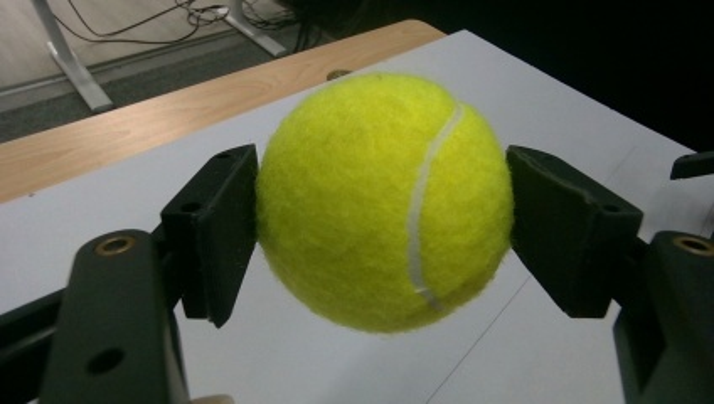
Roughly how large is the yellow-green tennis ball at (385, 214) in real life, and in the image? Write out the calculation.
Real size ~ 6.5 cm
Endpoints: (385, 74), (385, 330)
Size in pixels = 330 - 74 = 256 px
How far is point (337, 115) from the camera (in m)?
0.086
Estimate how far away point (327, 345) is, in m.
0.235
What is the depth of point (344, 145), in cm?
8.2
